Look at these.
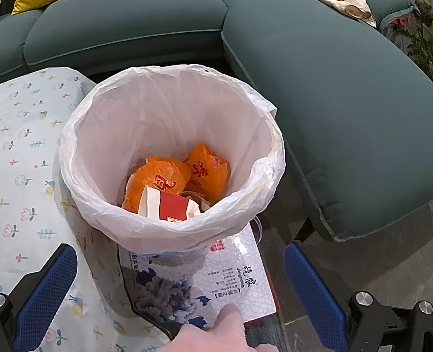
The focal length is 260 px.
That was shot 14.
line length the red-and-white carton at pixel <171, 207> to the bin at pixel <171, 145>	13.6 centimetres
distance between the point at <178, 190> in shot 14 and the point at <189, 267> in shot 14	15.0 centimetres
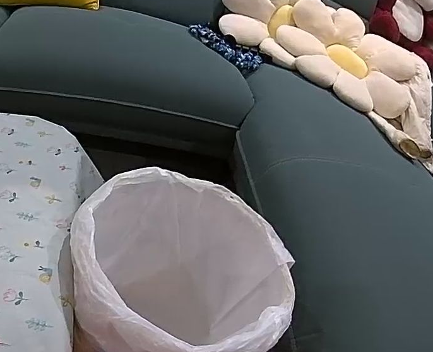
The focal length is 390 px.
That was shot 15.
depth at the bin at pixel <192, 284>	58.0 centimetres
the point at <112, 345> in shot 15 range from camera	32.6 centimetres
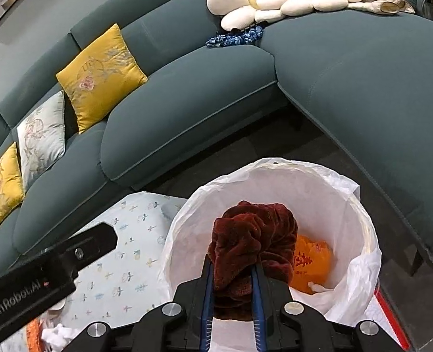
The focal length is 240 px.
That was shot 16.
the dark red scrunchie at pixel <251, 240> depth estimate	11.3 centimetres
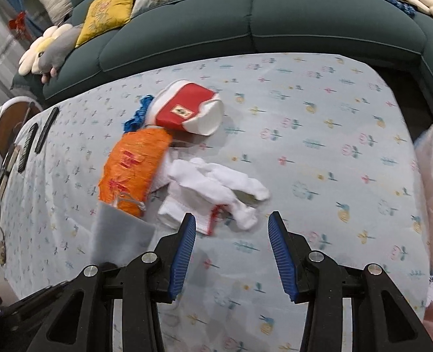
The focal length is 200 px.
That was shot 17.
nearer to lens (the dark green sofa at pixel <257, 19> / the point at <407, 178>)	the point at <407, 178>
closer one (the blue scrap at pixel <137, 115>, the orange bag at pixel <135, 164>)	the orange bag
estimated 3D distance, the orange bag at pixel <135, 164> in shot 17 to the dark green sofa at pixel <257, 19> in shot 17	62.4 centimetres
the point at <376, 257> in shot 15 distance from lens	70.2 centimetres
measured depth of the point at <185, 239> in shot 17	10.3 centimetres
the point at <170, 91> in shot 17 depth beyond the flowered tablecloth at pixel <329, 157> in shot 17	6.1 centimetres
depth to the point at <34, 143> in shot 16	101.1 centimetres
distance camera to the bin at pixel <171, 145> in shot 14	45.0 centimetres
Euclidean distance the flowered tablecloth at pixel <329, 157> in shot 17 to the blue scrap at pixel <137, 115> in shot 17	28.3 centimetres
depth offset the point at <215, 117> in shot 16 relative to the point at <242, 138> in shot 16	-34.2 centimetres
